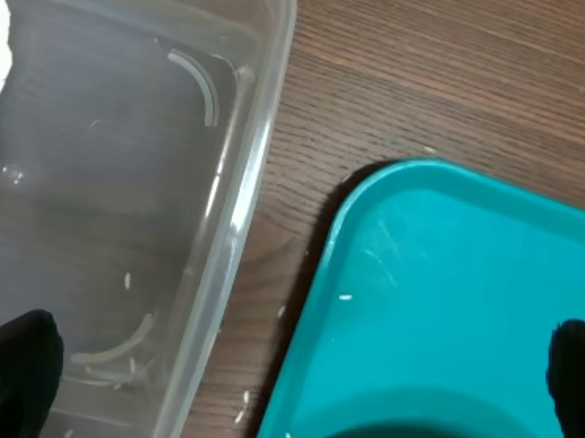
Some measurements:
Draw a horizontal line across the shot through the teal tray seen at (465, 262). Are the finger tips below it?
yes
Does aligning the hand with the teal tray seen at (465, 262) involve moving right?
yes
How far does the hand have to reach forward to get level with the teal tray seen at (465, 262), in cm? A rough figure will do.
14 cm
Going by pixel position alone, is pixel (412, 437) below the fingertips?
yes
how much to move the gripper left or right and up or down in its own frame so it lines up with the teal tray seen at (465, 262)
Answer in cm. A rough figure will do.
right 8 cm and down 9 cm
